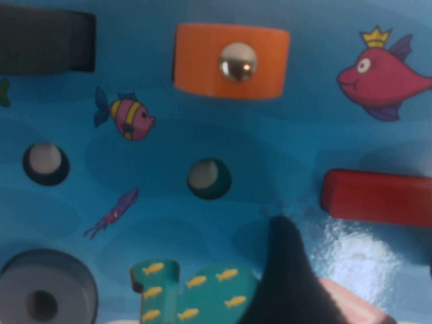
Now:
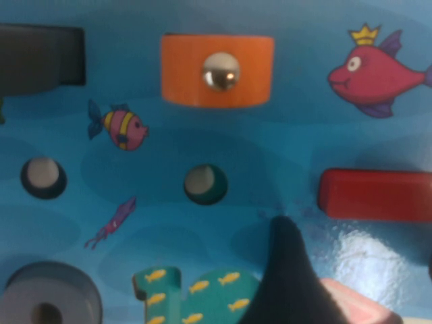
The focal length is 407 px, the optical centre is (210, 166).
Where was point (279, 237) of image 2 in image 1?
on the gripper
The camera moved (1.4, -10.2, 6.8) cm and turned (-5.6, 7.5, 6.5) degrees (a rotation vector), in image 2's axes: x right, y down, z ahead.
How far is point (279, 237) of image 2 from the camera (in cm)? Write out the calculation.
In image 1: it moves with the camera, so can't triangulate
Depth ≈ 10.0 cm
